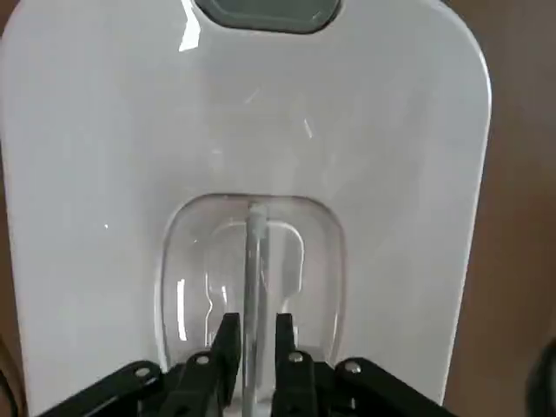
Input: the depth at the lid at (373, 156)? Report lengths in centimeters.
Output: 15.5cm
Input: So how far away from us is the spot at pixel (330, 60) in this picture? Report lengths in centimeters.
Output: 14.1cm
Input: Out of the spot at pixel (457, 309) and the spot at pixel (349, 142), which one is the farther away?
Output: the spot at pixel (457, 309)
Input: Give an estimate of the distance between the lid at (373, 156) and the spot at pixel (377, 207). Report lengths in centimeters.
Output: 2.4cm
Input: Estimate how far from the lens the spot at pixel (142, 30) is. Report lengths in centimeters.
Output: 14.1cm
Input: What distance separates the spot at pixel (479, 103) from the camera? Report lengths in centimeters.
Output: 15.5cm
